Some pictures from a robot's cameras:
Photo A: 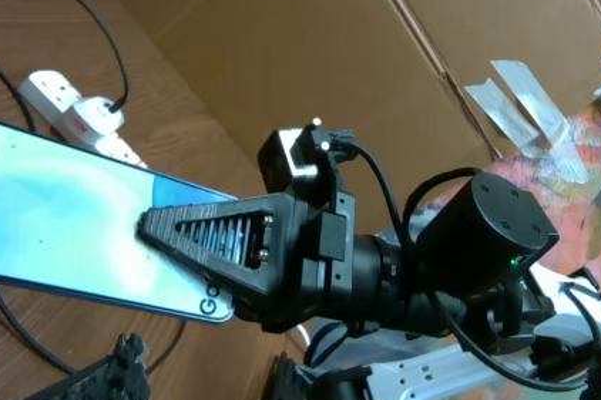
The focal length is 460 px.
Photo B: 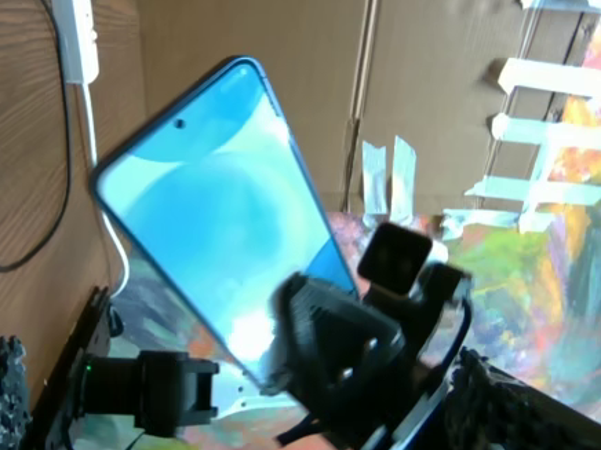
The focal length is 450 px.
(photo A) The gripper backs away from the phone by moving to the right.
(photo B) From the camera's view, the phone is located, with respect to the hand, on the left.
